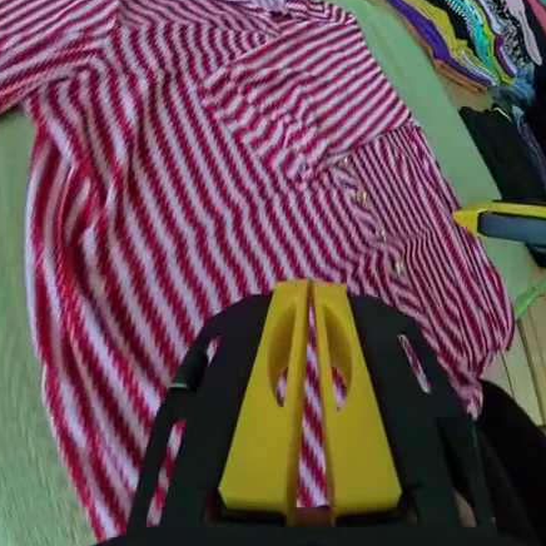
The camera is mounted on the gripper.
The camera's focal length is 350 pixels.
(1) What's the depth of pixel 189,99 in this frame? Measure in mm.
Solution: 294 millimeters
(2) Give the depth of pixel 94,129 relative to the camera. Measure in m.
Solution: 0.239 meters
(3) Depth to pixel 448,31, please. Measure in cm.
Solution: 63.0 centimeters
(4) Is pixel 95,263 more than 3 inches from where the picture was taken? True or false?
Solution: true
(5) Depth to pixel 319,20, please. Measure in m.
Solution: 0.473 meters
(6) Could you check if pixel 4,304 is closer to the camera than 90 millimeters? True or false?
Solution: false
